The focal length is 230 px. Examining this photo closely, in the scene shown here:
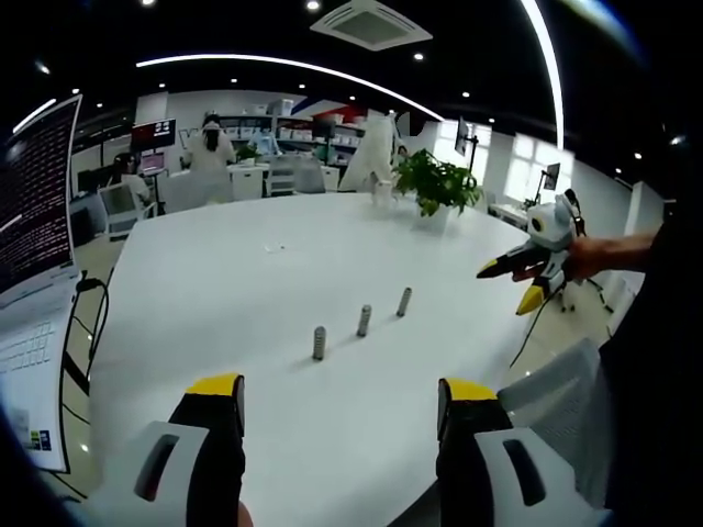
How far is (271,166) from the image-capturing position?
270.2 cm

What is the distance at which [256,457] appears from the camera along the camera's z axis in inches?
6.92

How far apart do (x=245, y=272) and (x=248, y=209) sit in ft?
1.832

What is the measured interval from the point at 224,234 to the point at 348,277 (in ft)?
1.427

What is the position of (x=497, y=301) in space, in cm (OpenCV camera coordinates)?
(38.7, 6.9, 50.3)

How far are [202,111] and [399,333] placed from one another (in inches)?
238.00

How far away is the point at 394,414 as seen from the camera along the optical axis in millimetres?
247

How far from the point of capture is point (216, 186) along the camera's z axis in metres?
1.159

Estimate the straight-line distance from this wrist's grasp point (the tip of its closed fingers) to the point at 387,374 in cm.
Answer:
21.0

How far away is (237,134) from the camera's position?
166.91 inches

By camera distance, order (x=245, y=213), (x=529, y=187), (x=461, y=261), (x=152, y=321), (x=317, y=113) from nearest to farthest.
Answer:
1. (x=152, y=321)
2. (x=461, y=261)
3. (x=245, y=213)
4. (x=529, y=187)
5. (x=317, y=113)

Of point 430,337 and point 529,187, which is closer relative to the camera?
point 430,337

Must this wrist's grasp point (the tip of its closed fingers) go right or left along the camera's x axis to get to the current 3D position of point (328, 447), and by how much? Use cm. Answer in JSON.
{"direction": "left", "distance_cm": 2.2}

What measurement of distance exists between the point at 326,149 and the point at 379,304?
4.259 m

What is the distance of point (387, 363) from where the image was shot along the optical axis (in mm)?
320

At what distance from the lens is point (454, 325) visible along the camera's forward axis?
409 millimetres

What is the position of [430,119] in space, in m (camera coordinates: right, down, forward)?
(2.322, -4.292, 5.077)

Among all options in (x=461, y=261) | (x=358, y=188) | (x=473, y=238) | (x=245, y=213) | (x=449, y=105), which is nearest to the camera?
(x=461, y=261)

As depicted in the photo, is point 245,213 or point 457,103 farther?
point 457,103

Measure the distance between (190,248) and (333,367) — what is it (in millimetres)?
527

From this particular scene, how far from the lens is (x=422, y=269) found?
60.5 cm

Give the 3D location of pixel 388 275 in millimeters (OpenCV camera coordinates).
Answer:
(102, 2, 554)

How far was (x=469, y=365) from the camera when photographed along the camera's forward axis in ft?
1.061

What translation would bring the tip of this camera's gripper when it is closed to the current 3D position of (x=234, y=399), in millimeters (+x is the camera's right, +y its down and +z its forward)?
(-51, -5, -34)

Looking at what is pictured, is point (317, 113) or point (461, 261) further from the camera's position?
point (317, 113)

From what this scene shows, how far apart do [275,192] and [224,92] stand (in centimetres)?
378.9

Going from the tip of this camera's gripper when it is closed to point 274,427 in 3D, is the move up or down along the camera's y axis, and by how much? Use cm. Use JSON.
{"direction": "down", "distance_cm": 11.5}
